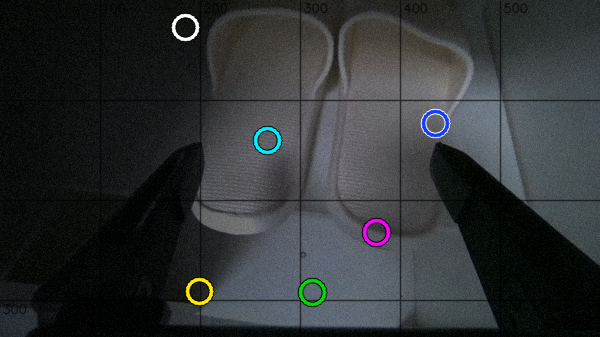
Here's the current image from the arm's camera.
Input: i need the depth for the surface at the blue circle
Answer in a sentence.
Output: From the viewpoint of this photo, the surface at the blue circle is 0.186 meters away.
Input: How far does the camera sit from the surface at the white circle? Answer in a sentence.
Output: Judging by eye, the surface at the white circle is 0.269 meters from the camera.
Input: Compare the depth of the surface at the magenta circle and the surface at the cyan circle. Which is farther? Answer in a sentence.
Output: Out of the surface at the magenta circle and the surface at the cyan circle, the one further from the camera is the surface at the cyan circle.
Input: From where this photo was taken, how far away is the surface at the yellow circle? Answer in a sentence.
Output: The surface at the yellow circle appears at a camera distance of 0.359 meters.
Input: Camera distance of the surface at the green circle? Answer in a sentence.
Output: Relative to the camera, the surface at the green circle sits at a depth of 0.350 meters.
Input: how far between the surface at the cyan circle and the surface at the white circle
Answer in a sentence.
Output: distance from the surface at the cyan circle to the surface at the white circle is roughly 0.161 meters
